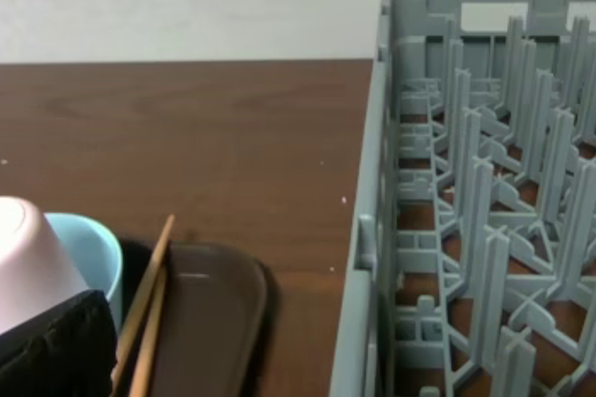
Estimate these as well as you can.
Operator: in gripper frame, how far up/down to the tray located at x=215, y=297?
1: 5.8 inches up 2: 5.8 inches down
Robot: 2: 5.8 inches down
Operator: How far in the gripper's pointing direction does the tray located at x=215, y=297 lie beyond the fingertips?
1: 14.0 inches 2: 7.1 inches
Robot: 2: 7.1 inches
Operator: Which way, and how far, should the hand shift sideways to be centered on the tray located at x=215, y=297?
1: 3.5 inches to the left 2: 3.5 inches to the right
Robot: 1: 3.5 inches to the left
